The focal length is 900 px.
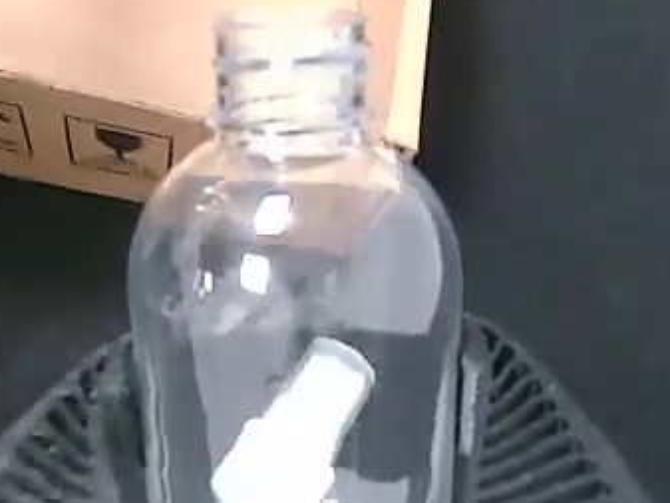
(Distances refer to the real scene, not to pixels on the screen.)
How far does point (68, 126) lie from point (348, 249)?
10.4cm

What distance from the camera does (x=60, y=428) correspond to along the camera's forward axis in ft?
0.342

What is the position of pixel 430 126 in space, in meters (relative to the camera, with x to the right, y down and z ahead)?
(0.026, -0.034, 0.243)

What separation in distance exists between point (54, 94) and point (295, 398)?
0.332 feet

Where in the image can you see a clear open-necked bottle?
(291, 215)

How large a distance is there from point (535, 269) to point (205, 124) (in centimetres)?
9.9

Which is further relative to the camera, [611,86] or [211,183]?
[611,86]

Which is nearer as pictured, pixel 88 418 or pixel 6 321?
pixel 88 418

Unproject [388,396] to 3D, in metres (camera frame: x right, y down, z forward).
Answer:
(0.006, 0.017, 0.107)

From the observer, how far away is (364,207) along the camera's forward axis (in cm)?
10.8

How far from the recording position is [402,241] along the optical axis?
0.357ft

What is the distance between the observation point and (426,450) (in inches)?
4.40

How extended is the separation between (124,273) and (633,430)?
129mm

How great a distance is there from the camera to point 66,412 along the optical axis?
10.7cm

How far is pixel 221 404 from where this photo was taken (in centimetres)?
10.6

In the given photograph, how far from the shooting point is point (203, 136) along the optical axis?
0.183 m

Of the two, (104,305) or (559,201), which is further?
(559,201)

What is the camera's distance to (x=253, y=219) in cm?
10.6
